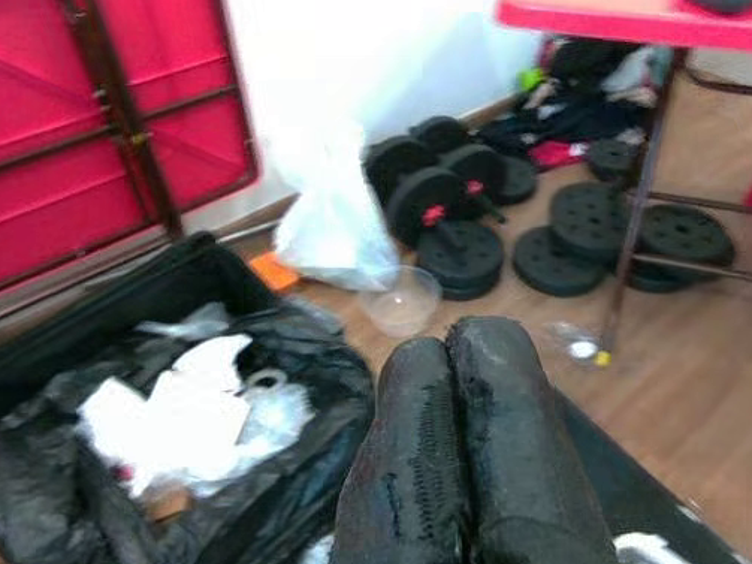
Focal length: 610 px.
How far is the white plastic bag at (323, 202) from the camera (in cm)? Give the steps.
Real size ≈ 32.4 cm
Edges: (305, 136), (346, 287)
Size in pixels = √((346 - 305)² + (287 - 136)²) = 156 px
Depth = focal length × real size / size in pixels = 610 × 32.4 / 156 = 126.7 cm
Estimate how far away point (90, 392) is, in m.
0.87
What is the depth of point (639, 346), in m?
1.16
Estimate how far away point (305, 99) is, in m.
1.32
